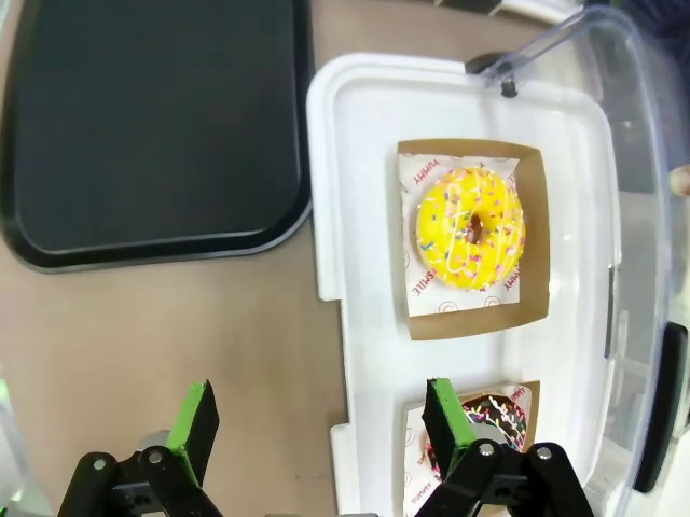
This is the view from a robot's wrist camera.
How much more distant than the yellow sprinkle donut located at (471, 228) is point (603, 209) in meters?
0.064 m
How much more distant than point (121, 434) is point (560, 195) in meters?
0.069 m
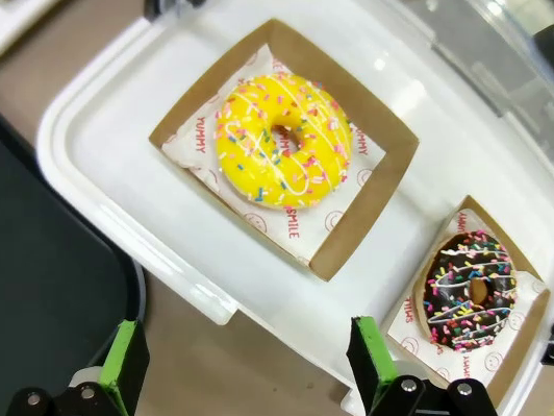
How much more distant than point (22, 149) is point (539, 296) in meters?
0.063 m
